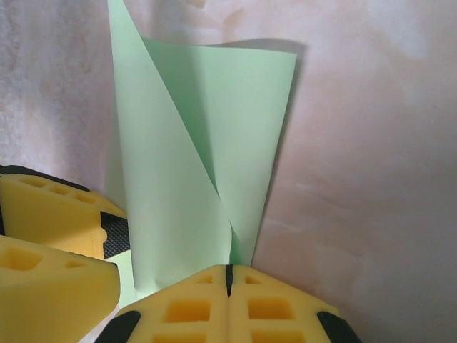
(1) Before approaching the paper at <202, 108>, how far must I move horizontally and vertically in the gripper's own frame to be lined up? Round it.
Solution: It's 1 cm to the left and 5 cm up in the gripper's frame.
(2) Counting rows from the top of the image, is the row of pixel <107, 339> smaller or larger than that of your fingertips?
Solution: The row number is larger for pixel <107, 339>.
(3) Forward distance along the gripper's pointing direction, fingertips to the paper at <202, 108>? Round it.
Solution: It's 3 cm.
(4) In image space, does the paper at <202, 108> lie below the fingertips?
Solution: No.
